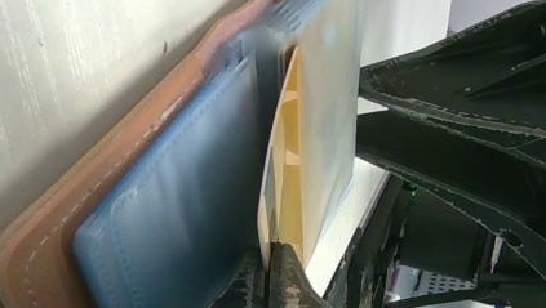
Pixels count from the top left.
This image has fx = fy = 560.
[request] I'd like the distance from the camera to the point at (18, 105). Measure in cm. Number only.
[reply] 8.1
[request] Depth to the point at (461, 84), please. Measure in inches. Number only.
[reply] 7.9
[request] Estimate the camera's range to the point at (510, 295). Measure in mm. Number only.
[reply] 355
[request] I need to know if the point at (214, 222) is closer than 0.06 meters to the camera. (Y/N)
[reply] N
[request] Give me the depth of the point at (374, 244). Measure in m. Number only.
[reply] 0.351
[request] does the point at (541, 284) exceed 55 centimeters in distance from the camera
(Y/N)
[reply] N
